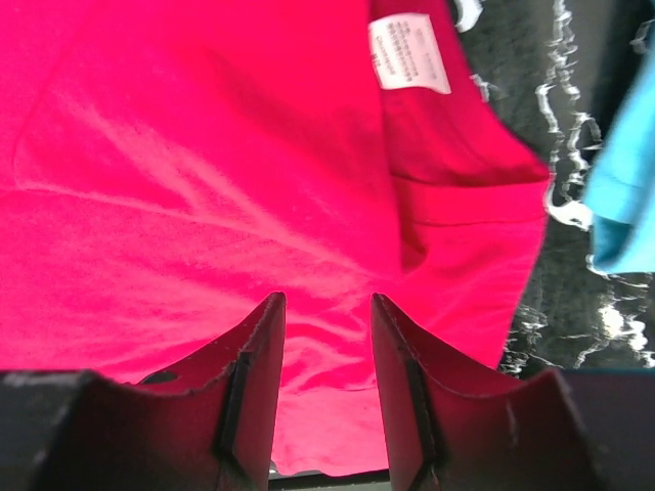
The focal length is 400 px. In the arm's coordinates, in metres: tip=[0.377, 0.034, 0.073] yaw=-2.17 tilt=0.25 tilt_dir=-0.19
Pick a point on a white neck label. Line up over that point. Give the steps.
White neck label: at (405, 53)
Going straight down, the gripper lands at: (336, 236)
Offset right in the picture ≈ 0.024 m
Offset up in the picture ≈ 0.077 m
Picture right, in the arm's axes = (cos(yaw), sin(yaw)) = (cos(-2.17), sin(-2.17)) = (-0.564, -0.826)
Picture up, in the arm's axes = (-sin(yaw), cos(yaw)) = (0.826, -0.564)
Move = offset right · picture right + offset up · picture up = 0.024 · (-0.564, -0.826) + 0.077 · (0.826, -0.564) = (0.050, -0.063) m
New position = tip + move = (0.377, 0.034) + (0.050, -0.063) = (0.427, -0.029) m
Distance to move = √(0.050² + (-0.063)²) = 0.080 m
Already lined up (within 0.02 m)? 0.080 ≥ 0.02, so no
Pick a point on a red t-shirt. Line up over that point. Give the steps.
Red t-shirt: at (208, 155)
Going straight down, the gripper lands at: (336, 236)
Offset right in the picture ≈ -0.055 m
Offset up in the picture ≈ 0.036 m
Picture right, in the arm's axes = (cos(yaw), sin(yaw)) = (cos(-2.17), sin(-2.17)) = (-0.564, -0.826)
Picture up, in the arm's axes = (-sin(yaw), cos(yaw)) = (0.826, -0.564)
Move = offset right · picture right + offset up · picture up = -0.055 · (-0.564, -0.826) + 0.036 · (0.826, -0.564) = (0.061, 0.025) m
New position = tip + move = (0.377, 0.034) + (0.061, 0.025) = (0.438, 0.059) m
Distance to move = √(0.061² + 0.025²) = 0.066 m
Already lined up (within 0.02 m)? 0.066 ≥ 0.02, so no
